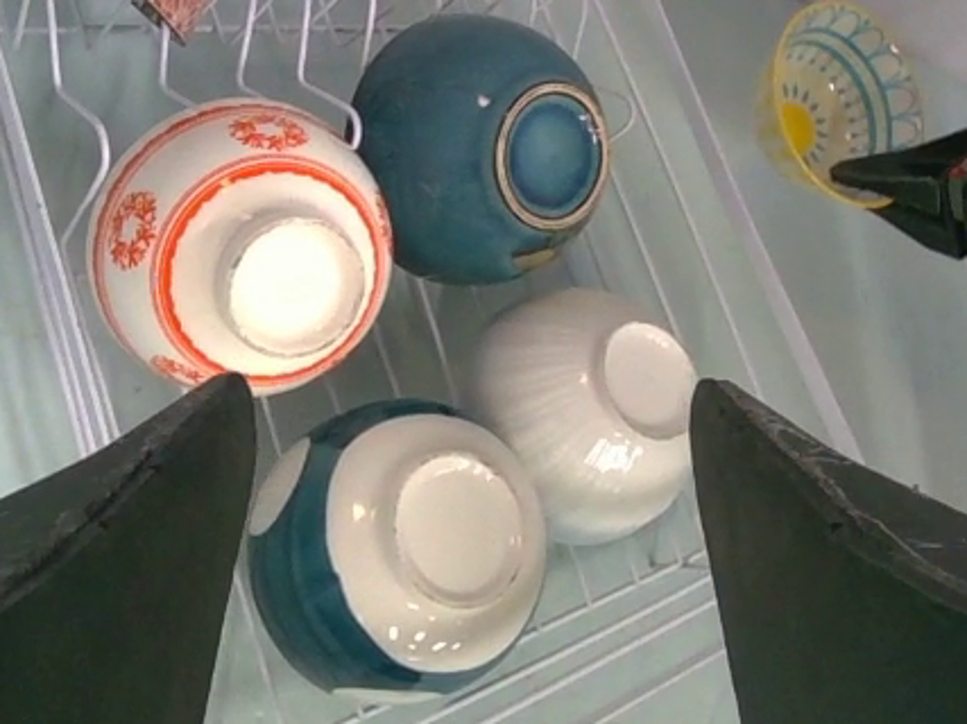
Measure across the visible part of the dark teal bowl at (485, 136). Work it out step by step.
Actual size ≈ 11.3 cm
Edge pixels: (442, 17), (527, 271)
Size in pixels = sqrt((527 - 442)^2 + (271 - 17)^2) = 268 px
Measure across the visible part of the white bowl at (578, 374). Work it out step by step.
Actual size ≈ 10.6 cm
Edge pixels: (531, 302), (660, 512)
Size in pixels = sqrt((660 - 531)^2 + (512 - 302)^2) = 246 px
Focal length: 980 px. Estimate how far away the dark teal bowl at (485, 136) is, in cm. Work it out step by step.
Distance from the camera = focal length * actual size / size in pixels = 980 * 11.3 / 268 = 41.3 cm
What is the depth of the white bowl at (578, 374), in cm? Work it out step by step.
Distance from the camera = focal length * actual size / size in pixels = 980 * 10.6 / 246 = 42.2 cm
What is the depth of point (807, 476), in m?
0.10
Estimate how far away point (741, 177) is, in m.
0.64
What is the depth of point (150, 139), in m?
0.34
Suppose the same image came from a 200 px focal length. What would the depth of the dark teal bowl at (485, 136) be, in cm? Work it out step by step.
Distance from the camera = focal length * actual size / size in pixels = 200 * 11.3 / 268 = 8.4 cm
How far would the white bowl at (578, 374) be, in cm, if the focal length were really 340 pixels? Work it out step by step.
Distance from the camera = focal length * actual size / size in pixels = 340 * 10.6 / 246 = 14.7 cm
